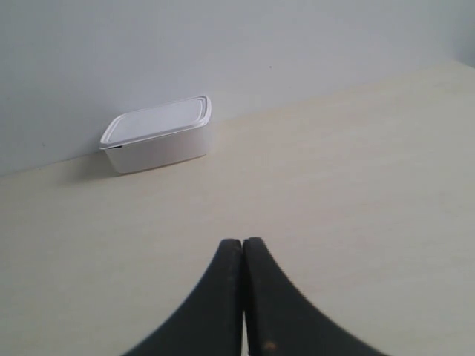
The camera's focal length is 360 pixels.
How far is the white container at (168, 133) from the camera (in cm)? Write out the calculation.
Physical size ~ 18.0 cm
Edges: (101, 149), (208, 125)
Apparent size = sqrt((208 - 101)**2 + (149 - 125)**2) = 110 px
Depth = focal length * physical size / apparent size = 360 * 18.0 / 110 = 58.9 cm
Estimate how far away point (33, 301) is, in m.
0.411
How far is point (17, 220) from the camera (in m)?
0.577
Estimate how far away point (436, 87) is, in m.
0.628
